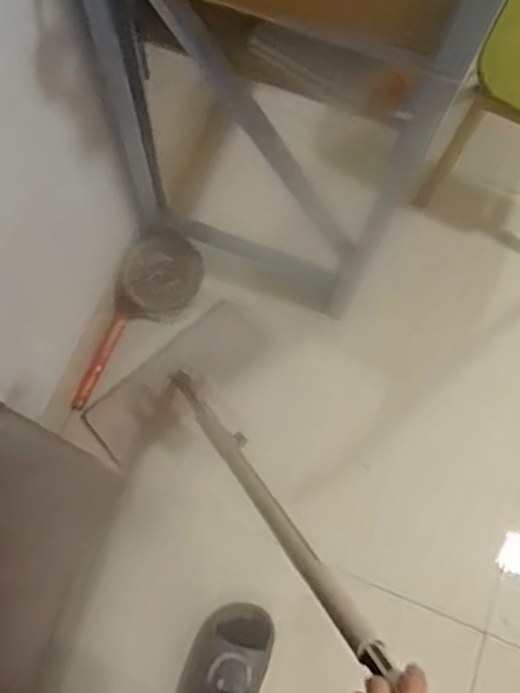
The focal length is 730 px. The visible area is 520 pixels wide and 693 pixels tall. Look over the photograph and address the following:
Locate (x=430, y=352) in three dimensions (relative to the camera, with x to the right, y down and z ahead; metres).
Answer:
(0.314, 0.008, 1.378)

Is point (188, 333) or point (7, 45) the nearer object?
point (7, 45)

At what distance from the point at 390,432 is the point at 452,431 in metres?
0.114

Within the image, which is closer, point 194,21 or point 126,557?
point 194,21

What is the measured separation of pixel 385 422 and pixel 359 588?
0.282 metres

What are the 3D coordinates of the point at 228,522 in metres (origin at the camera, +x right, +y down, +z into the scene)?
(-0.055, 0.299, 1.292)

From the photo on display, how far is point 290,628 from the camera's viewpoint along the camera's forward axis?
49.31 inches

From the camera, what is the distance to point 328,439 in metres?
1.316

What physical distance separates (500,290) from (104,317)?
29.72 inches

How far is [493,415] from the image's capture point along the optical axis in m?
1.371

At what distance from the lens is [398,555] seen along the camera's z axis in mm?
1309

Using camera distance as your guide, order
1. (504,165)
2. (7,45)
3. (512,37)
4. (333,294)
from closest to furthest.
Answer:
1. (7,45)
2. (512,37)
3. (333,294)
4. (504,165)

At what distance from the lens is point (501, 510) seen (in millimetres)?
1331

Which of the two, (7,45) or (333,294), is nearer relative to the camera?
(7,45)

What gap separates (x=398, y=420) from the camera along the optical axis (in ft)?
4.438

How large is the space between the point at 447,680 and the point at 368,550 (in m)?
0.229

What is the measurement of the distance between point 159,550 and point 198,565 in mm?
72

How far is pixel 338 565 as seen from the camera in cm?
128.7

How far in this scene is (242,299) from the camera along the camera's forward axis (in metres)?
1.393

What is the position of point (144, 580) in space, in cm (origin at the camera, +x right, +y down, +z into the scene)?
(-20.0, 39.6, 129.1)

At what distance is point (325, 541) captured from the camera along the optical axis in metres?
1.288

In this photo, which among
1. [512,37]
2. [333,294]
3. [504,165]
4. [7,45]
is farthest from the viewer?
[504,165]

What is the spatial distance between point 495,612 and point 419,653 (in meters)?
0.149
